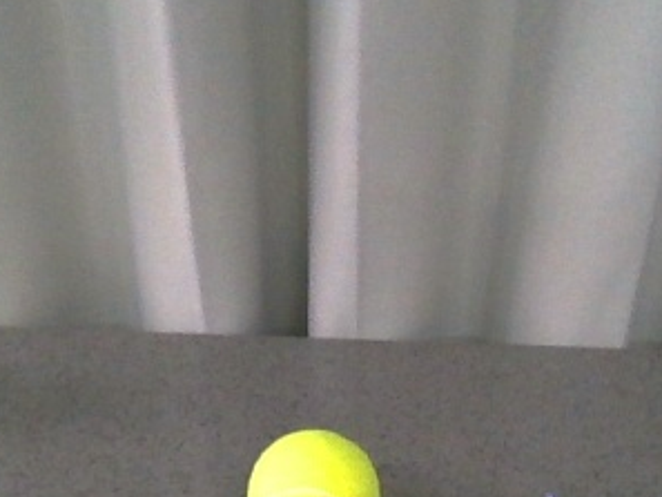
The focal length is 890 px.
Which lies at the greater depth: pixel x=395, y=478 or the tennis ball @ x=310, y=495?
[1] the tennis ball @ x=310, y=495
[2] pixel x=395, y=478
[2]
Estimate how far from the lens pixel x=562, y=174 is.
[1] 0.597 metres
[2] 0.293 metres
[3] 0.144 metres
[1]
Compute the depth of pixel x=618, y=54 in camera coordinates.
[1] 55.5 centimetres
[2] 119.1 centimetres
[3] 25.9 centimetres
[1]
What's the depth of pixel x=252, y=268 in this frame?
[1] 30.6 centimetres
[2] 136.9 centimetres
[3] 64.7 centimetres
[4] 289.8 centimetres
[3]
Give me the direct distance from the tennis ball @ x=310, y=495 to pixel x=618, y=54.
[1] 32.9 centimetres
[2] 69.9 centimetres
[1]
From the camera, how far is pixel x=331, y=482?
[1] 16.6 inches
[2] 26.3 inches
[1]
